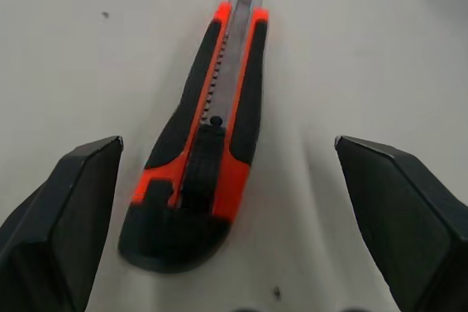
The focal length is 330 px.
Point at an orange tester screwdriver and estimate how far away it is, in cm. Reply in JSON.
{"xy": [188, 195], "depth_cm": 11.0}
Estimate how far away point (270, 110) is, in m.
0.138
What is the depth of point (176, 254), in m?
0.102
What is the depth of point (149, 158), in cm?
11.9
